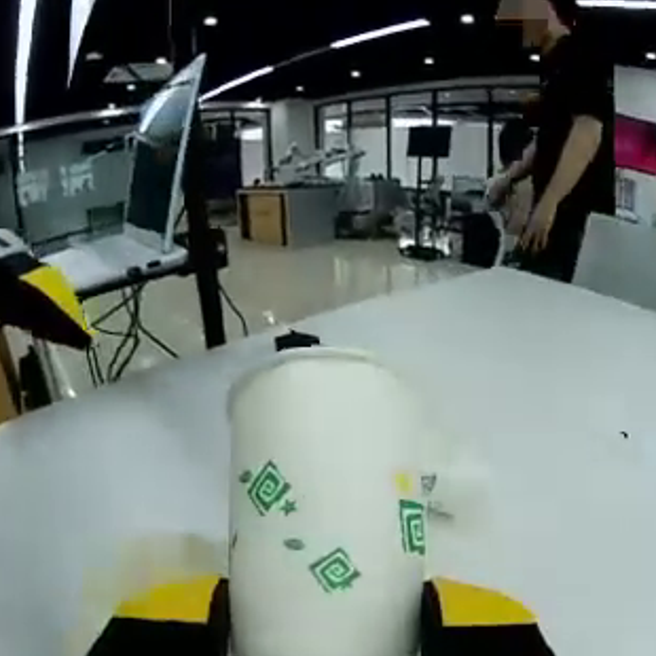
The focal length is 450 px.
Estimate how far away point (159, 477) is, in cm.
37.6
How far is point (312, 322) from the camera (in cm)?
71.7
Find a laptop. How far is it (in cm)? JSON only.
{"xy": [147, 212], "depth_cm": 57.3}
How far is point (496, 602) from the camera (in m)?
0.089
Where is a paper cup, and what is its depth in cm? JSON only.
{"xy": [326, 424], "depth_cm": 11.1}
